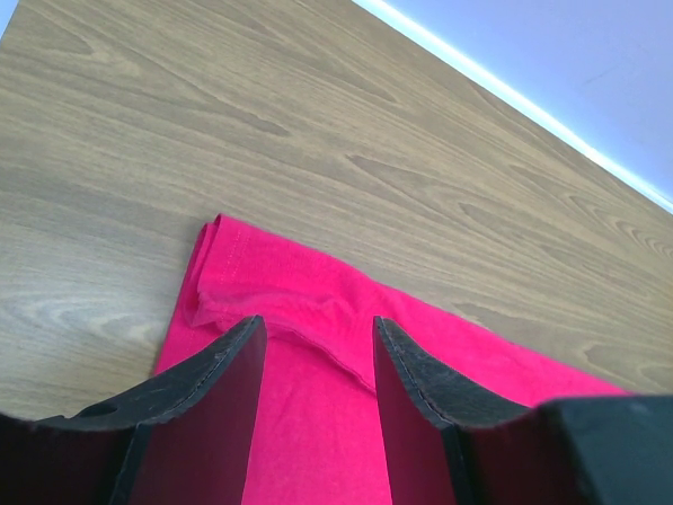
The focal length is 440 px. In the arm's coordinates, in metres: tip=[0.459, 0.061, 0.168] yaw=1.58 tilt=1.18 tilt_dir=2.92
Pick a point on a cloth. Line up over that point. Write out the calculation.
Cloth: at (316, 485)
Where the gripper would land: (212, 351)
Offset right in the picture ≈ 0.075 m
Offset up in the picture ≈ -0.088 m
Picture right, in the arm's axes = (cos(yaw), sin(yaw)) = (cos(1.58), sin(1.58)) = (-0.009, 1.000)
Picture up, in the arm's axes = (-sin(yaw), cos(yaw)) = (-1.000, -0.009)
Move = offset right × picture right + offset up × picture up = 0.075 × (-0.009, 1.000) + (-0.088) × (-1.000, -0.009) = (0.087, 0.076) m
New position = tip + move = (0.459, 0.061) + (0.087, 0.076) = (0.546, 0.137) m
Length of the move = √(0.087² + 0.076²) = 0.116 m
Lined up before moving (within 0.02 m)? 0.116 ≥ 0.02, so no
